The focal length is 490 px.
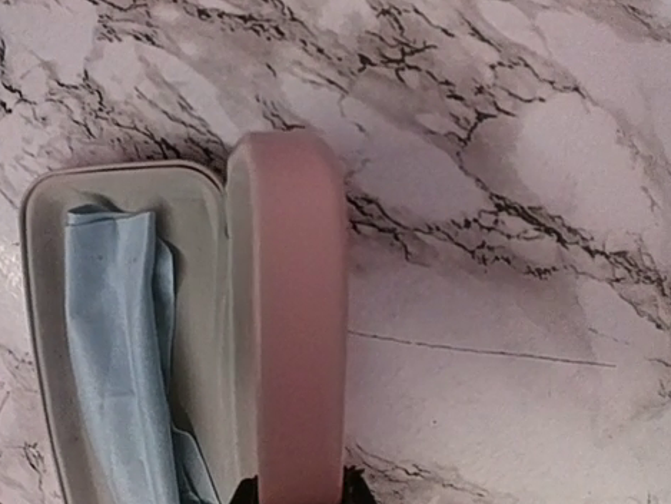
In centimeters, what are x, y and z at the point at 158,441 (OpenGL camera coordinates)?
(-5.7, -6.2, -14.5)

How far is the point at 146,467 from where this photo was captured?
0.481 feet

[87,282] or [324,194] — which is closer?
[324,194]

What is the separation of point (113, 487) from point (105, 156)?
11.5 cm

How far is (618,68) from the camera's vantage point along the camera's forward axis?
154mm

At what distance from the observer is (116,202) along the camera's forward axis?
14.5 cm

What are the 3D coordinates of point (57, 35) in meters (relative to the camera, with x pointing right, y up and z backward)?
(-0.094, 0.075, -0.139)

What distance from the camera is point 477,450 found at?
0.544ft

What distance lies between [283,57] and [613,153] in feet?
0.39

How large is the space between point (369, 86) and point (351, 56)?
0.01 metres

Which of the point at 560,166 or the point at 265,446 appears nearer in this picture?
the point at 265,446

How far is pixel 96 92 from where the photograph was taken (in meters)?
0.14

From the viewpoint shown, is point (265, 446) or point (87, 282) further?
point (87, 282)

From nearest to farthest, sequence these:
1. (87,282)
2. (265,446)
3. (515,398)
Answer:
(265,446)
(87,282)
(515,398)

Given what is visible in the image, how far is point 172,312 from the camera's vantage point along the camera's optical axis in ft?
0.49

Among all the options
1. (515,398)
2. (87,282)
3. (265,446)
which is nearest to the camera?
(265,446)

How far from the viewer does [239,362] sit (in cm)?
15.2

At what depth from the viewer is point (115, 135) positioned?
5.71 inches

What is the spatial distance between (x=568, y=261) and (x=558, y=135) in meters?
0.04

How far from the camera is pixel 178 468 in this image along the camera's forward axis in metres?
0.15

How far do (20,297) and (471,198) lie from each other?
157mm

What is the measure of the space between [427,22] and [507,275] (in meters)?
0.09

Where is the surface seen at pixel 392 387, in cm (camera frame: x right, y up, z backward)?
(1.9, -4.5, -16.1)
